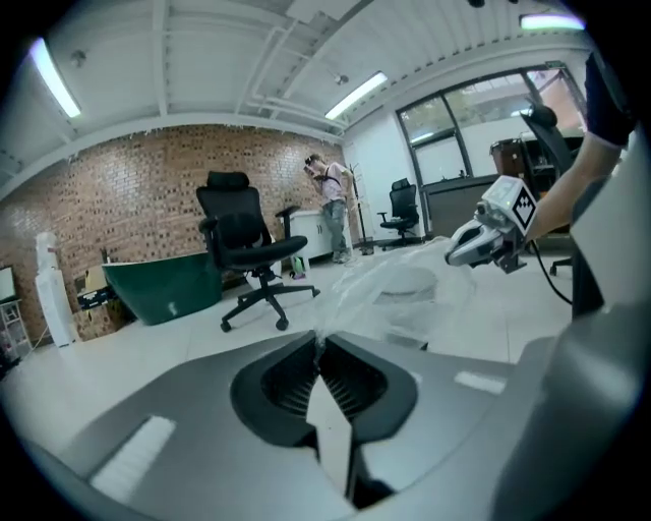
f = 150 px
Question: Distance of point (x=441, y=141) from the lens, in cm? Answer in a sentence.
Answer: Along the camera's viewing axis, point (x=441, y=141) is 187.7 centimetres out.

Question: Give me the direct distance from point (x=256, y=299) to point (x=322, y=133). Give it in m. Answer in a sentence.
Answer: A straight line from point (x=256, y=299) to point (x=322, y=133) would be 3.356 metres long.

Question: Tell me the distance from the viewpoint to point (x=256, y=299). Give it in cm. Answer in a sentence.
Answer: Seen from the camera, point (x=256, y=299) lies at a depth of 94.6 centimetres.

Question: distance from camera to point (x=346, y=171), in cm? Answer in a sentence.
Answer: From the viewpoint of this photo, point (x=346, y=171) is 195.4 centimetres away.

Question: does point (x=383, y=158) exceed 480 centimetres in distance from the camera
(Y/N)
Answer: N

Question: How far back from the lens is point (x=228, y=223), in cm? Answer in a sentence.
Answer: Point (x=228, y=223) appears at a camera distance of 101.7 centimetres.

